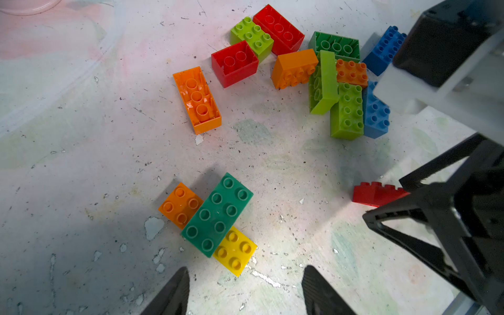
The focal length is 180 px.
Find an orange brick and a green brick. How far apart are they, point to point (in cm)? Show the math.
Orange brick: pixel (197, 95), depth ≈ 19.7 cm
Green brick: pixel (210, 223), depth ≈ 15.0 cm
Offset across the image ≈ 12.2 cm
Depth offset = 19.7 - 15.0 = 4.7 cm
Distance = sqrt(offset across the image^2 + depth offset^2) = sqrt(12.2^2 + 4.7^2) = 13.1 cm
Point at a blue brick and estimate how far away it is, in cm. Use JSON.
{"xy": [380, 57], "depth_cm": 24.2}
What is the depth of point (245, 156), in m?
0.207
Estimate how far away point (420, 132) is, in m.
0.247
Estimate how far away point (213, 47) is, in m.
0.235
